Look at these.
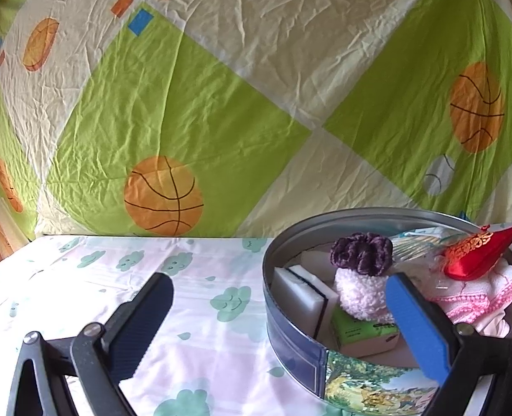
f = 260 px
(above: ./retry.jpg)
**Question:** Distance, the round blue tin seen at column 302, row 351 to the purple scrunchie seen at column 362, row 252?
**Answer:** I'd say 3.8 inches.

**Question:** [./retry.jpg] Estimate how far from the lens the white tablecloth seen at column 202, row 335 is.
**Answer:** It's 9.1 inches away.

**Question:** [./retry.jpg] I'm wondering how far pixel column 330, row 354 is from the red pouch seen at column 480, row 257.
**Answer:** Close to 6.3 inches.

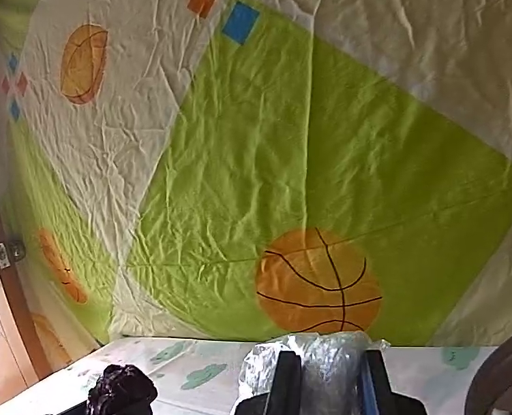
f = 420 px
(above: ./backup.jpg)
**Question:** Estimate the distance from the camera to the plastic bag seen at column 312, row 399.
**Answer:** About 4.4 inches.

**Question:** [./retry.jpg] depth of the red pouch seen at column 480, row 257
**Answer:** Maybe 6.1 inches.

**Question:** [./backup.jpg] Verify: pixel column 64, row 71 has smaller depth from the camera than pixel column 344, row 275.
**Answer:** no

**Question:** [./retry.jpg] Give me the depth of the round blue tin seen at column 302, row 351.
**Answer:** Maybe 5.7 inches.

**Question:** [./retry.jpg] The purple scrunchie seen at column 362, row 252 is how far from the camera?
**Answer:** Maybe 7.7 inches.

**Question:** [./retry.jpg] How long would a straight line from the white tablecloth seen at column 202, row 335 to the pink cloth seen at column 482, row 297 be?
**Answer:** roughly 10.3 inches

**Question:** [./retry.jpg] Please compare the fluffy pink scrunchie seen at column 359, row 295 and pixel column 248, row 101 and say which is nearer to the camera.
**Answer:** The closer one is the fluffy pink scrunchie seen at column 359, row 295.

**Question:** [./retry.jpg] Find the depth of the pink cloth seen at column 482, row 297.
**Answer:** About 5.3 inches.

